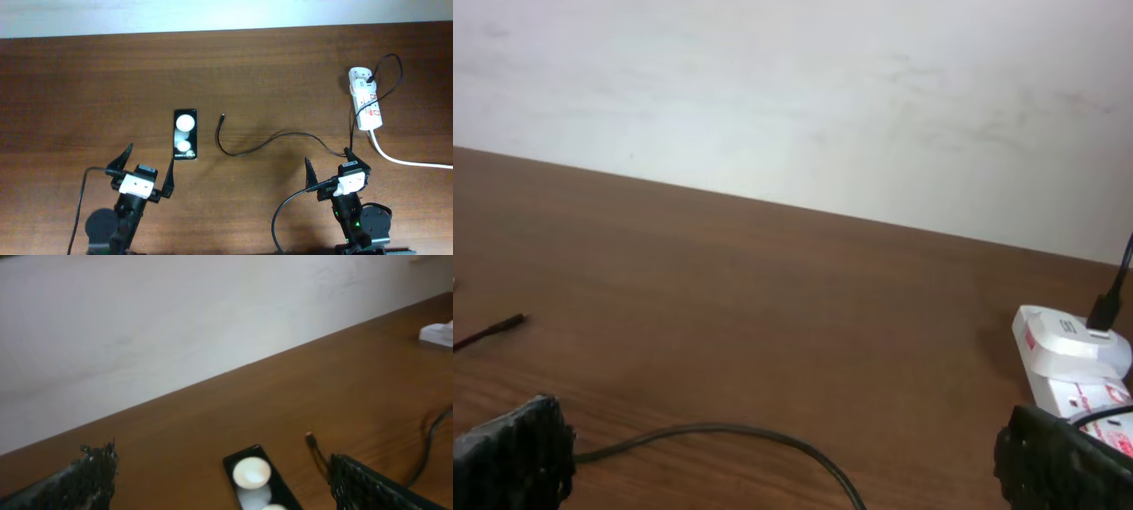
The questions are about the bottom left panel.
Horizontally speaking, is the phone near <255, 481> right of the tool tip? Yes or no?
yes

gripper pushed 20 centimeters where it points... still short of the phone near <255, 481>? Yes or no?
no

